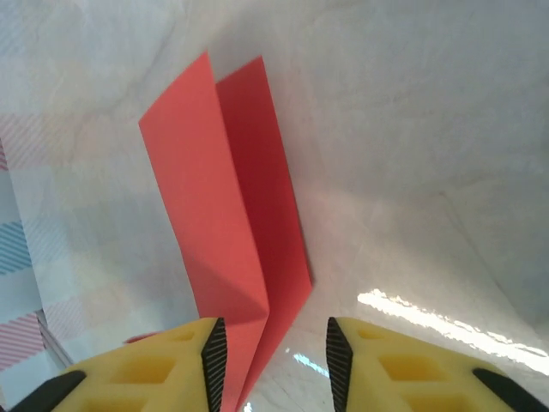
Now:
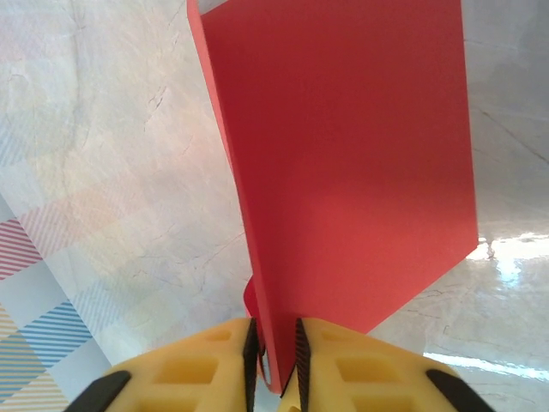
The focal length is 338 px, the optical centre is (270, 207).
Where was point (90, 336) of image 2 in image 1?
[29, 264]
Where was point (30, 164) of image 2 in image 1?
[42, 89]
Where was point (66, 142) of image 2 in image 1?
[102, 103]
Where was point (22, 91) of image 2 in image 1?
[72, 22]
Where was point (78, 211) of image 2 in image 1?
[80, 168]
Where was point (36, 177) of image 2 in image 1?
[43, 105]
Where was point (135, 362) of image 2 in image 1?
on the gripper
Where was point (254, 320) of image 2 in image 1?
on the gripper
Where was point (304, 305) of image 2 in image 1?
moved
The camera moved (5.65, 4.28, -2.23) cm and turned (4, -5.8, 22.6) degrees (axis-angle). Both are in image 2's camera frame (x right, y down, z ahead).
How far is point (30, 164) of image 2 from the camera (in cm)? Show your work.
In image 1: (42, 89)
Lens distortion: small
Without the rotation = (42, 89) rotated by (-4, 5.8, -22.6) degrees = (70, 203)
Disparity in x = 70 - 30 = 40 px
Pixels from centre = 70 - 270 = -200 px
Depth = (focal length * move right - pixels from centre * move ahead) / disparity = (338 * 5.65 - (-200) * (-2.23)) / 40 = (1909.7 - 446) / 40 = 1463.7 / 40 = 36.6 cm
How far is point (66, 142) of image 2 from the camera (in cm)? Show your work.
In image 1: (102, 103)
Lens distortion: small
Without the rotation = (102, 103) rotated by (-4, 5.8, -22.6) degrees = (123, 193)
Disparity in x = 123 - 66 = 57 px
Pixels from centre = 123 - 270 = -147 px
Depth = (focal length * move right - pixels from centre * move ahead) / disparity = (338 * 5.65 - (-147) * (-2.23)) / 57 = (1909.7 - 327.81) / 57 = 1581.89 / 57 = 27.8 cm
